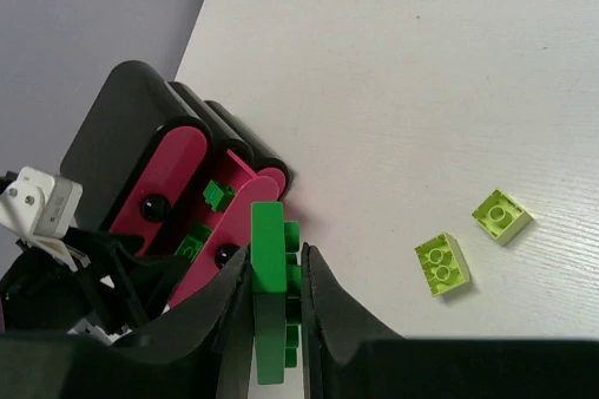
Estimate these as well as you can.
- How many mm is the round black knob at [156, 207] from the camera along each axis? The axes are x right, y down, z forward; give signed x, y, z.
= [-145, 2, 467]
